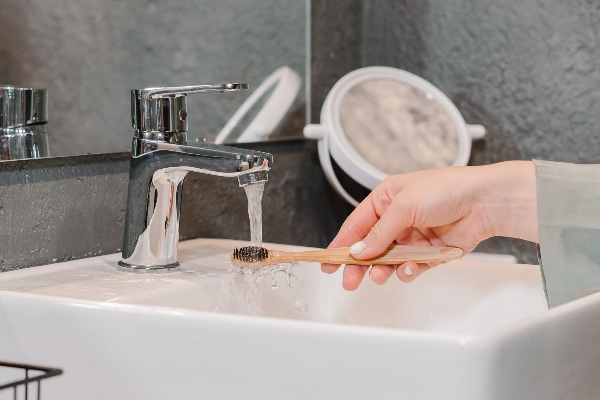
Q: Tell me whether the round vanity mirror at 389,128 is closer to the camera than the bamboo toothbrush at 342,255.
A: No
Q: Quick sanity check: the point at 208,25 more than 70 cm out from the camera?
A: Yes
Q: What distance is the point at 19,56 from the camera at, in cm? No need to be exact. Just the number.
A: 73
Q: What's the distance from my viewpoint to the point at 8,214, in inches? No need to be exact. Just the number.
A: 29
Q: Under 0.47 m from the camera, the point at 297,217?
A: No
